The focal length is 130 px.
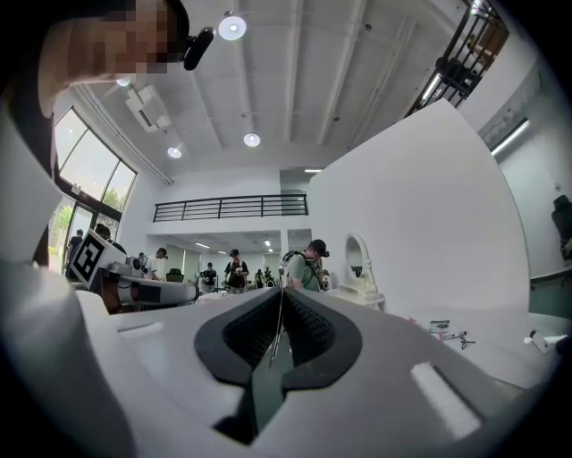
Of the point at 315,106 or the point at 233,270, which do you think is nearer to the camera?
the point at 233,270

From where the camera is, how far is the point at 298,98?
353.5cm

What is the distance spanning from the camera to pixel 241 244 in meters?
6.116

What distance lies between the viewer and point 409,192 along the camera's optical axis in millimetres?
867

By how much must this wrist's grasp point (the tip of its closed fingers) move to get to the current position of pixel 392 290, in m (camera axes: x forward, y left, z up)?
(0.926, -1.047, -0.583)

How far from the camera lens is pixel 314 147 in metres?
5.340

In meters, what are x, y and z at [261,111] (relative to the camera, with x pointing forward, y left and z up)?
(3.909, 0.856, 4.006)

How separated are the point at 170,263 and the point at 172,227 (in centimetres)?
248.2

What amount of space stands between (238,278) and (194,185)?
446.1 centimetres

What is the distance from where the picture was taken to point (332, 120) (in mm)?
4112

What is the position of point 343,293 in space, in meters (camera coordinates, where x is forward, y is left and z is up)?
(1.656, -0.797, -0.951)

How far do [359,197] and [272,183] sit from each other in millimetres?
3784

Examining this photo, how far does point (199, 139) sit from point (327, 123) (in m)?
5.083

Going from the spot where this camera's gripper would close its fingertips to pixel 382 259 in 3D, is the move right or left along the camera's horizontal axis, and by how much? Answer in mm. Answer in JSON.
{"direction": "right", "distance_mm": 1029}

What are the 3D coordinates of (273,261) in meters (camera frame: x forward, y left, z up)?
(6.632, 0.636, -1.856)

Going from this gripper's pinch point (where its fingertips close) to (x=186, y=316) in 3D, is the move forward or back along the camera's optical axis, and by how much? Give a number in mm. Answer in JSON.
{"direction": "back", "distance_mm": 60}

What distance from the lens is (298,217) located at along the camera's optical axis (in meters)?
4.373

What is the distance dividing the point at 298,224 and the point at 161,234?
530.5cm

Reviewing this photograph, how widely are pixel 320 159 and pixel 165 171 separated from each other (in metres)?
7.022

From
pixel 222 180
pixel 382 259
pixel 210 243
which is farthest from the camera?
pixel 210 243

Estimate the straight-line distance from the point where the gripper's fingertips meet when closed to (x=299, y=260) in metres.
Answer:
1.678

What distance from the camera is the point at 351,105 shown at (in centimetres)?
349.1

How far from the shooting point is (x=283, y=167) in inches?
199.44

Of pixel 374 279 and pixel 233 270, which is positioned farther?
pixel 233 270

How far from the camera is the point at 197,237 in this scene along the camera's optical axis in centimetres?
509.4

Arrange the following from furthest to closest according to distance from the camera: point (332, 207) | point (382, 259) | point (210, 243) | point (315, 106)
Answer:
point (210, 243)
point (315, 106)
point (332, 207)
point (382, 259)

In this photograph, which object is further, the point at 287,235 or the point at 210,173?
the point at 210,173
